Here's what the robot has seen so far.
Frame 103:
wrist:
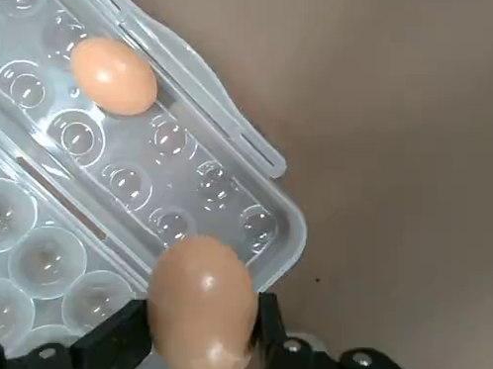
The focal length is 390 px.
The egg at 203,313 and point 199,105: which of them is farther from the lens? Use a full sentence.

Of the pair the egg at 203,313 and point 199,105, the one farther out is point 199,105.

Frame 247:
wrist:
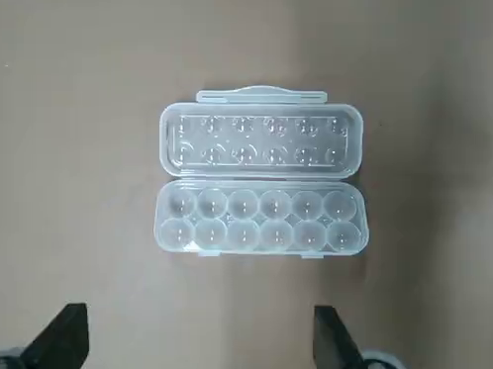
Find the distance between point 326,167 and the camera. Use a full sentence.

Point 326,167 has a depth from the camera of 0.597 m.

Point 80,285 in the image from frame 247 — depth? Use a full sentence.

The range from the camera to point 80,285 in the image from frame 247 is 0.606 m.

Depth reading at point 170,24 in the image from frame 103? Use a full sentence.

Point 170,24 in the image from frame 103 lies at roughly 0.270 m from the camera.

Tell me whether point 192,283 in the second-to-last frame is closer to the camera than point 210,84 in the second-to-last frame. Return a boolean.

True

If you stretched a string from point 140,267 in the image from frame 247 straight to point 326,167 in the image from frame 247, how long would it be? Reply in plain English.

Straight-line distance, point 140,267 in the image from frame 247 to point 326,167 in the image from frame 247: 0.331 m.

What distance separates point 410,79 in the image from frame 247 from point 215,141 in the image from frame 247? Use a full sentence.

The distance from point 410,79 in the image from frame 247 to point 215,141 in the image from frame 247 is 0.311 m.

